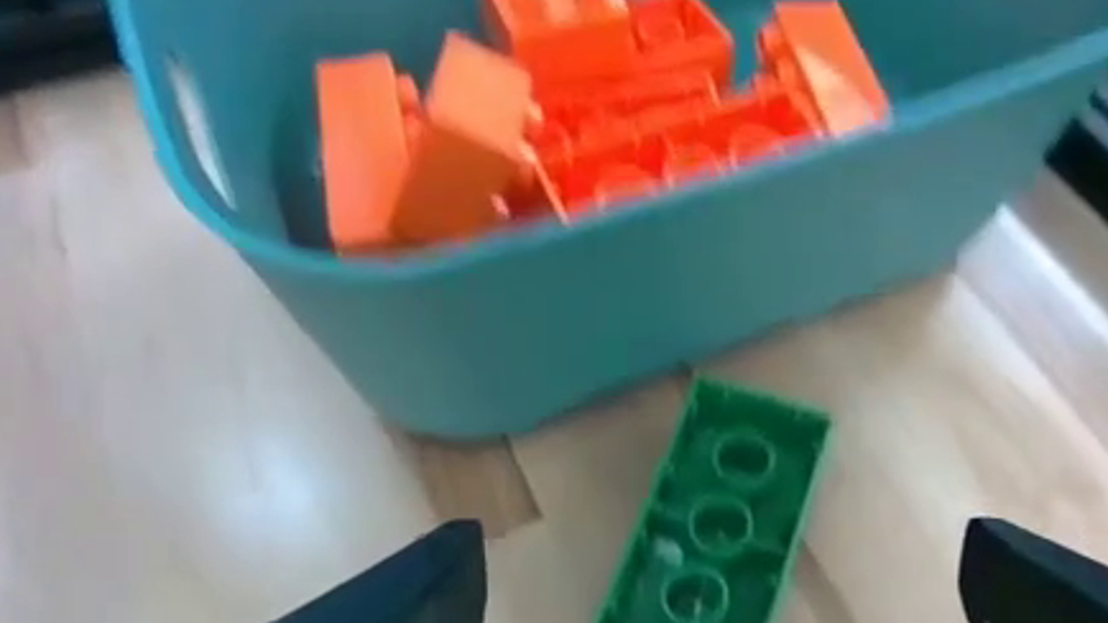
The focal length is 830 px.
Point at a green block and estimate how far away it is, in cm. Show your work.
Pixel: (700, 583)
Edge pixels: (639, 516), (789, 566)
Span in pixels = √((789 − 639)² + (566 − 516)²) = 158 px
Actual span ≈ 3.1 cm
Distance from the camera = focal length × actual span / span in pixels = 830 × 3.1 / 158 = 16.3 cm
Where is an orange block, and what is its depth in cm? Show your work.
Pixel: (473, 154)
Edge pixels: (419, 133), (529, 164)
Span in pixels = √((529 − 419)² + (164 − 133)²) = 114 px
Actual span ≈ 2.3 cm
Distance from the camera = focal length × actual span / span in pixels = 830 × 2.3 / 114 = 16.7 cm
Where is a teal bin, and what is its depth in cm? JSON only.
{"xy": [478, 333], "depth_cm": 14.8}
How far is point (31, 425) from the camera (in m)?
0.196
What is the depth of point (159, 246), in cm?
22.6
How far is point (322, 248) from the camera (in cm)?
21.6
